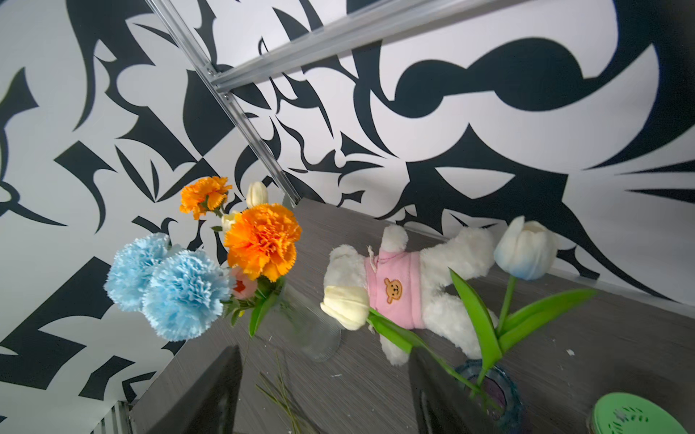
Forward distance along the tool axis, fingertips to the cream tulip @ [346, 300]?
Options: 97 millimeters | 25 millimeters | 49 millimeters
97 millimeters
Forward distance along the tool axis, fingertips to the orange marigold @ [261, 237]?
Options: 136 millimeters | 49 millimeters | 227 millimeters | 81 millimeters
136 millimeters
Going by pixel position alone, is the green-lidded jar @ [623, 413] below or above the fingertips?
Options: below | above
below
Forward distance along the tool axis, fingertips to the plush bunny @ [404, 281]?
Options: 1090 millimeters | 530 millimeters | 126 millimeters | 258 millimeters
258 millimeters
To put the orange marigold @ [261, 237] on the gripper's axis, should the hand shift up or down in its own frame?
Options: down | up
down
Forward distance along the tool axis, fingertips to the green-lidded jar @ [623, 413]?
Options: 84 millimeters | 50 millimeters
84 millimeters
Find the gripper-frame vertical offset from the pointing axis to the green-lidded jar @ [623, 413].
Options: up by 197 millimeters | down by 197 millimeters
down by 197 millimeters
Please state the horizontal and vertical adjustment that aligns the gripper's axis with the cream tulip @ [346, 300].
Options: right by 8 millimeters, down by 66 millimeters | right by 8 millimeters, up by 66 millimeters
right by 8 millimeters, down by 66 millimeters
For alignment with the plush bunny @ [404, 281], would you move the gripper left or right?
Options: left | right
right
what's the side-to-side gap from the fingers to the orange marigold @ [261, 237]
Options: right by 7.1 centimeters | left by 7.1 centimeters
left by 7.1 centimeters
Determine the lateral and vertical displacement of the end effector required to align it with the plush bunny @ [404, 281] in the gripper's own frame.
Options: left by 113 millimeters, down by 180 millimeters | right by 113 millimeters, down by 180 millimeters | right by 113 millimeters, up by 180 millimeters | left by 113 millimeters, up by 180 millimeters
right by 113 millimeters, down by 180 millimeters
